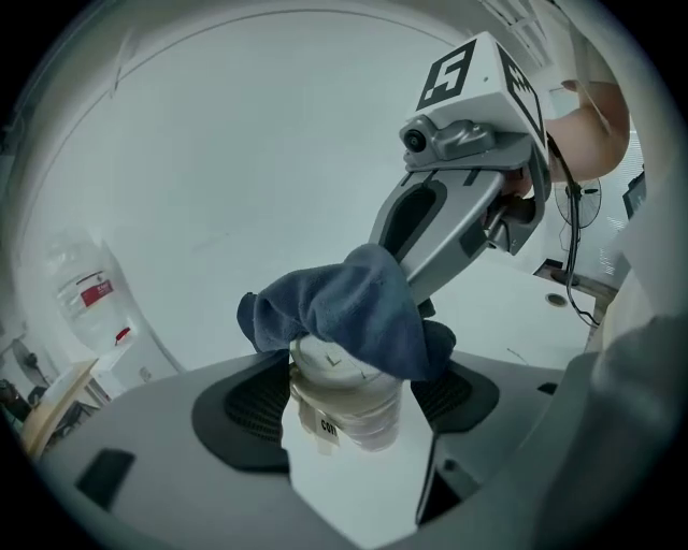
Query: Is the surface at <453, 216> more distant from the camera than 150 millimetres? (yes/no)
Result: no
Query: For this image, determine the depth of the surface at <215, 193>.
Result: 422 millimetres
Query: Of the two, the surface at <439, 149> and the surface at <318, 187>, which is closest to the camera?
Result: the surface at <439, 149>
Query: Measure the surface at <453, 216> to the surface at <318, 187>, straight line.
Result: 530 millimetres
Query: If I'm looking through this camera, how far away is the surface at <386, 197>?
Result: 573 millimetres
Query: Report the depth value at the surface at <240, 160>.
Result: 412 millimetres
